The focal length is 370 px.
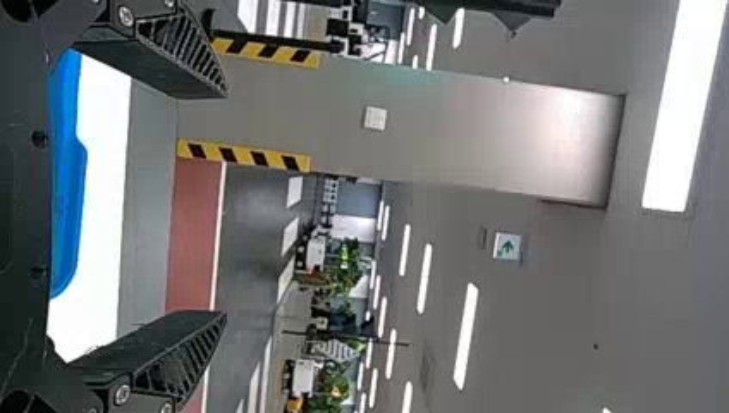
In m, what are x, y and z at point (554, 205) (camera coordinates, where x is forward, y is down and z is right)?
(2.938, 0.004, 1.503)

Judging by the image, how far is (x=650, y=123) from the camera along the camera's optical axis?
2073 mm

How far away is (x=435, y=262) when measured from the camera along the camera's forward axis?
6.24 meters

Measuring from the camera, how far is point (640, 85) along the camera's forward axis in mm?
2182

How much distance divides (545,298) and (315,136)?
2.18 m

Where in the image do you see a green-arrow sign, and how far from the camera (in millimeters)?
(506,248), 3305 millimeters

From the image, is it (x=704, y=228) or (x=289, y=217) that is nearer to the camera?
(x=704, y=228)

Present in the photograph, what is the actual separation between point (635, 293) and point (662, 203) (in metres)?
0.51

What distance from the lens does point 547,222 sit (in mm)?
3023

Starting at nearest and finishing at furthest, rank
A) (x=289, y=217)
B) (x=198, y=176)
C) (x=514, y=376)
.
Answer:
(x=198, y=176) → (x=514, y=376) → (x=289, y=217)

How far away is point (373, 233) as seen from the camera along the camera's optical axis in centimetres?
1116.8

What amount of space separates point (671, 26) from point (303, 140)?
214.9cm

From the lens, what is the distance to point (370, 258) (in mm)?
11216

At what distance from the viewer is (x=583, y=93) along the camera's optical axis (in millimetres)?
2284

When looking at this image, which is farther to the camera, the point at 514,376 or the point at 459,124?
the point at 514,376

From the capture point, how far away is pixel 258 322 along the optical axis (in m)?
5.45

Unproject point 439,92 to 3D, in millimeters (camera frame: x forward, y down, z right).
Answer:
(2252, -686, 450)

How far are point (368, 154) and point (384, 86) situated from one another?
41.3 centimetres
